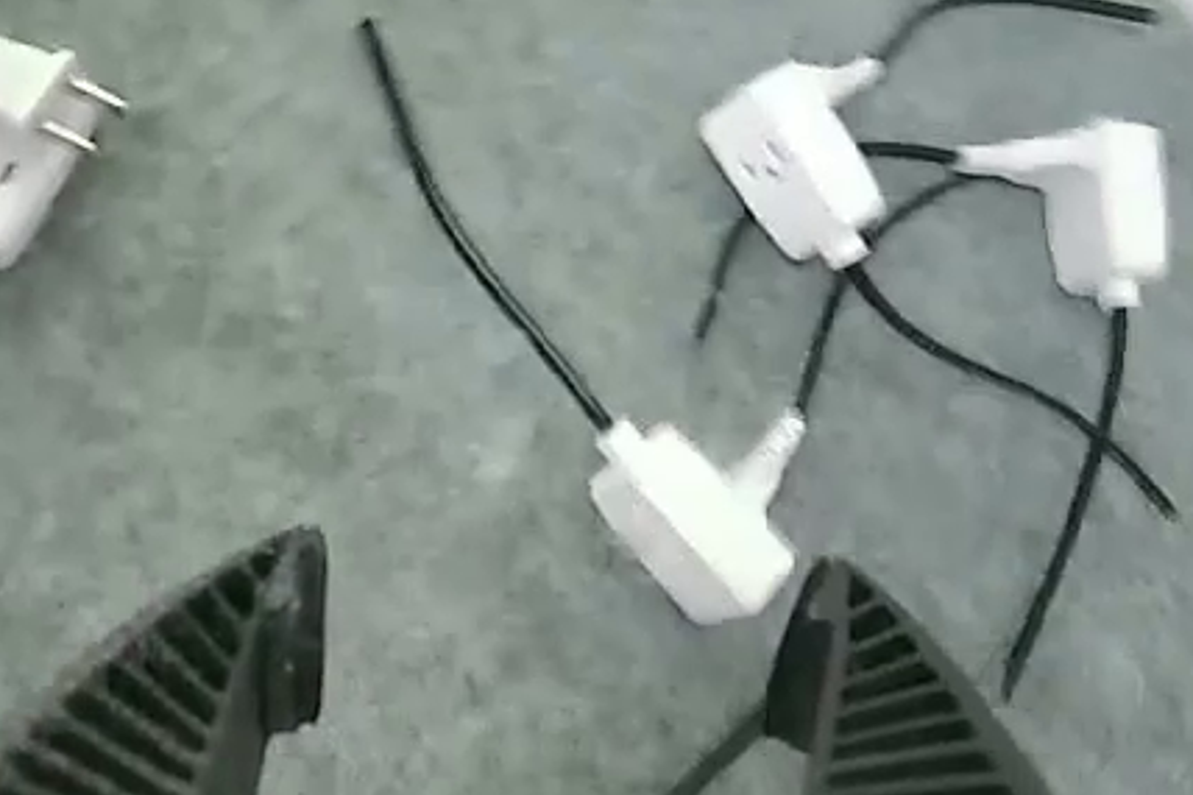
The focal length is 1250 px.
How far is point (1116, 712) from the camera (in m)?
0.370
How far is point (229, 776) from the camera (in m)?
0.101
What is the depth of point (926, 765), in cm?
9.4
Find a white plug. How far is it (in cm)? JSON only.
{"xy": [1099, 171], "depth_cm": 38.1}
